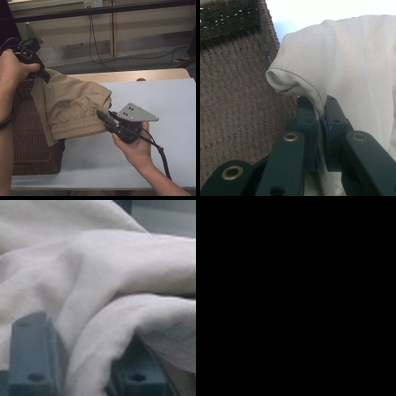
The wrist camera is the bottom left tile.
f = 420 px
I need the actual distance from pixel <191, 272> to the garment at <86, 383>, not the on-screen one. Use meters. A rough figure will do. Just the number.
0.04
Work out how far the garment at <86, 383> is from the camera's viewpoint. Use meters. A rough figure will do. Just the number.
0.08
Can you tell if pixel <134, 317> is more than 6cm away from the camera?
Yes.
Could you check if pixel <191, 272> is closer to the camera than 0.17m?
Yes.
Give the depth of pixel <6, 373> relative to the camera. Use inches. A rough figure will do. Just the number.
4
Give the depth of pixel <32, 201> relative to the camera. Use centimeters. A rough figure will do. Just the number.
20
